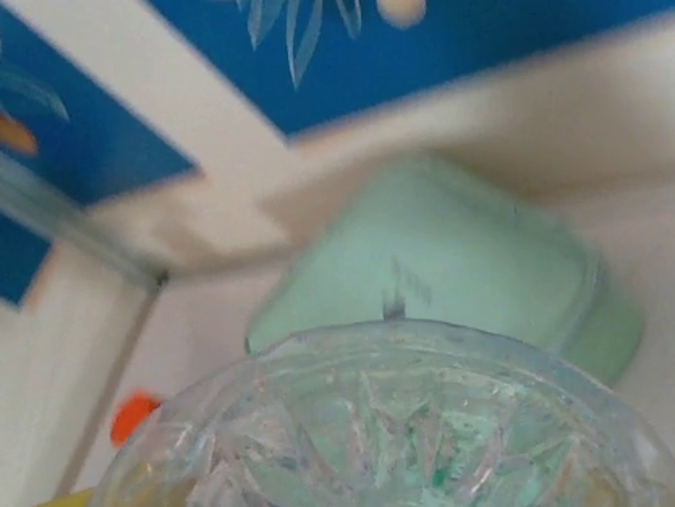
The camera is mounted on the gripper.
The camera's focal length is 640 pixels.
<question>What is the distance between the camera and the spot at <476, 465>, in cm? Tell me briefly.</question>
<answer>From the viewpoint of this photo, the spot at <476, 465> is 9.2 centimetres away.</answer>
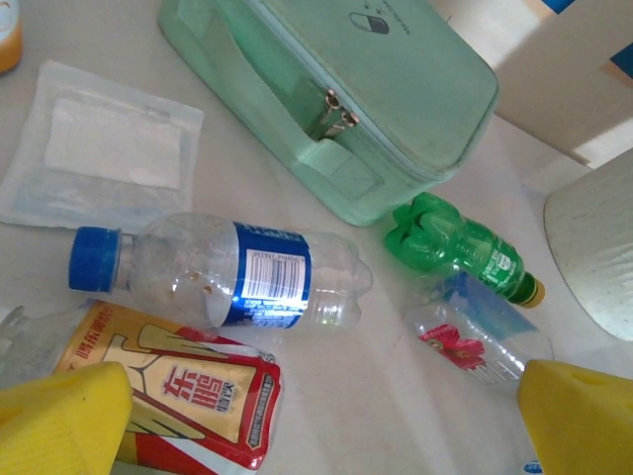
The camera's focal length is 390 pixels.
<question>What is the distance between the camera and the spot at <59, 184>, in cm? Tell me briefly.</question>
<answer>From the viewpoint of this photo, the spot at <59, 184> is 21.4 centimetres away.</answer>
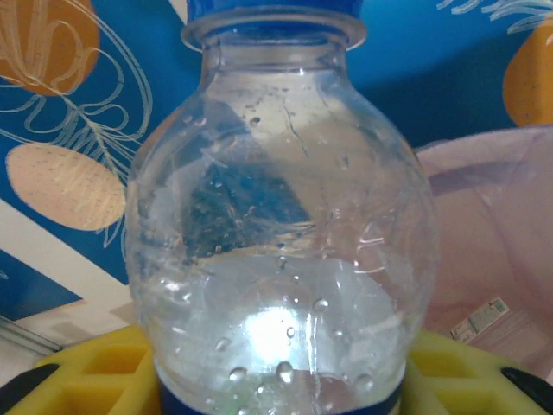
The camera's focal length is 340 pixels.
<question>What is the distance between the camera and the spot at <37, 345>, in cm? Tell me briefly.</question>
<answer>From the viewpoint of this photo, the spot at <37, 345> is 85.5 centimetres away.</answer>
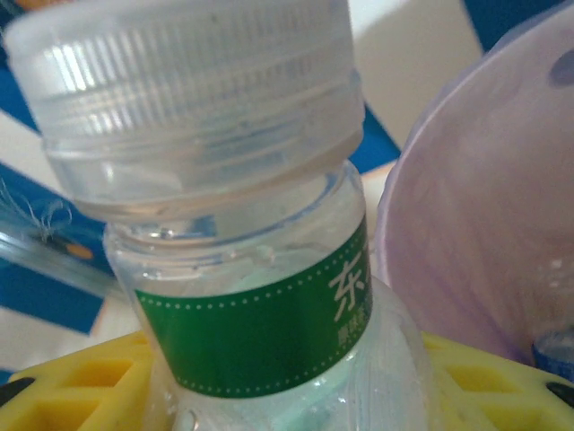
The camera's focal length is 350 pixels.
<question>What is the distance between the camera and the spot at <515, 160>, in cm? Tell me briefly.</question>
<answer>From the viewpoint of this photo, the spot at <515, 160> is 26.2 centimetres away.</answer>
